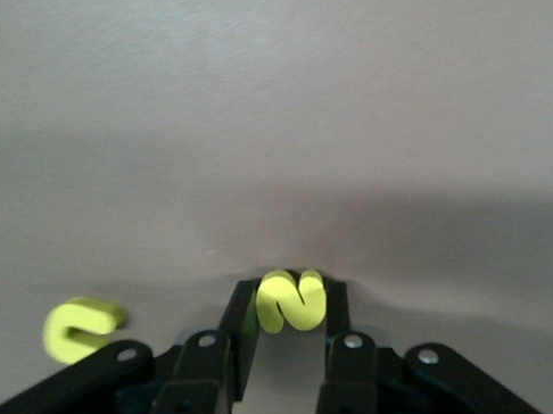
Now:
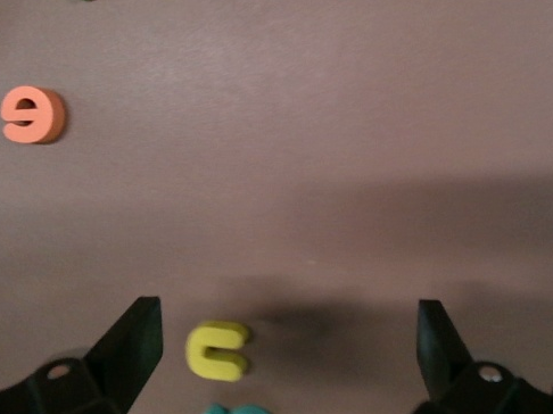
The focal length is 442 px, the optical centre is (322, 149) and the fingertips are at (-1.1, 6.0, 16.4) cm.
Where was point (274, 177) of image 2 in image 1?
[188, 148]
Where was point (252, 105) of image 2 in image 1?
[177, 58]
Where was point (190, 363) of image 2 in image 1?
[46, 342]
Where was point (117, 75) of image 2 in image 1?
out of view
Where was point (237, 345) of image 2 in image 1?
[106, 329]
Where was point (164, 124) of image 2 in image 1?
[69, 60]
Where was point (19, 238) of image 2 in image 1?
out of view
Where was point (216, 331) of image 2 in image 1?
[86, 311]
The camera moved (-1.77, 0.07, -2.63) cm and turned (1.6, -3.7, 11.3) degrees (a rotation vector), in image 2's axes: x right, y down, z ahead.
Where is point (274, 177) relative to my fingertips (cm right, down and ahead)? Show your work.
In image 1: (188, 148)
Lens distortion: small
Without the rotation = (188, 148) rotated by (-1.6, 3.7, -11.3) degrees = (222, 183)
Shift in x = 222 - 274 = -52 px
Pixels from centre = 222 - 322 = -100 px
Depth = (focal length * move right - pixels from centre * move ahead) / shift = (442 * (-1.77) - (-100) * (-2.63)) / (-52) = (-782.34 - 263) / (-52) = -1045.34 / (-52) = 20.1 cm
Right of the camera = (x - centre x) * depth / focal length = (274 - 322) * 20.1 / 442 = -2.2 cm
Down from the camera = (y - centre y) * depth / focal length = (177 - 149) * 20.1 / 442 = 1.3 cm
Offset = (right, down, depth) - fingertips = (-2.2, 1.3, 20.1) - (-1.1, 6.0, 16.4) = (-1.1, -4.7, 3.7) cm
If I closed now, would that point be between the fingertips? no
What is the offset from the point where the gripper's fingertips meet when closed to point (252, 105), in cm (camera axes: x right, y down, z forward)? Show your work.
In image 1: (177, 58)
Lens distortion: small
Without the rotation = (177, 58) rotated by (-1.6, 3.7, -11.3) degrees = (195, 99)
Shift in x = 195 - 252 = -57 px
Pixels from centre = 195 - 322 = -127 px
Depth = (focal length * move right - pixels from centre * move ahead) / shift = (442 * (-1.77) - (-127) * (-2.63)) / (-57) = (-782.34 - 334.01) / (-57) = -1116.35 / (-57) = 19.6 cm
Right of the camera = (x - centre x) * depth / focal length = (252 - 322) * 19.6 / 442 = -3.1 cm
Down from the camera = (y - centre y) * depth / focal length = (105 - 149) * 19.6 / 442 = -2.0 cm
Offset = (right, down, depth) - fingertips = (-3.1, -2.0, 19.6) - (-1.1, 6.0, 16.4) = (-2.0, -8.0, 3.2) cm
If I closed now, would that point be between the fingertips? no
